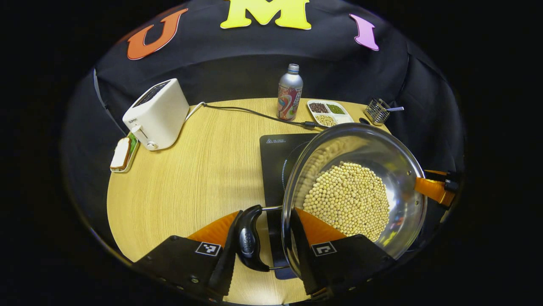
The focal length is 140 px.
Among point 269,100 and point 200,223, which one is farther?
point 269,100

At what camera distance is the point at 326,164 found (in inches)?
8.21

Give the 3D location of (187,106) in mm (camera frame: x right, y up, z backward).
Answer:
(-275, 181, -360)

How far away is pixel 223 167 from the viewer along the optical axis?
11.02 inches

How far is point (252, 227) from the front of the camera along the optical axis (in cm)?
10.8

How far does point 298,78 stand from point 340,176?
25.1 cm

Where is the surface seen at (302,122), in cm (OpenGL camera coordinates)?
(9.1, 10.9, -37.4)

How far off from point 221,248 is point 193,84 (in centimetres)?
52.5

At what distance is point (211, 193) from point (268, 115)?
0.933ft

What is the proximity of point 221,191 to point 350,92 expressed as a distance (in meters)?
0.66

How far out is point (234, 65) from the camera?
340 mm

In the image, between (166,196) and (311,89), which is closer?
(166,196)

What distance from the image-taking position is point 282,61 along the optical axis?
13.82 inches

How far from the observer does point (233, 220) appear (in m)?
0.12

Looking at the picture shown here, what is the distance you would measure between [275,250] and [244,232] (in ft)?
0.35

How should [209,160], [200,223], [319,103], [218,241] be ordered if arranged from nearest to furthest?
[218,241] < [200,223] < [209,160] < [319,103]

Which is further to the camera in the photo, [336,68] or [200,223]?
[336,68]

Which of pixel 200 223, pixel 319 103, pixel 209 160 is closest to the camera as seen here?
pixel 200 223

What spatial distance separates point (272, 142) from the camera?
26.7 centimetres

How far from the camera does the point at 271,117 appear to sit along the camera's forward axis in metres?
0.37

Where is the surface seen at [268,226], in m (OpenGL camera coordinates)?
(-0.004, -0.123, -0.180)

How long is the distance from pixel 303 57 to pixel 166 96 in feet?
1.46

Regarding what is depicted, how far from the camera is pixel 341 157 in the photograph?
0.21m
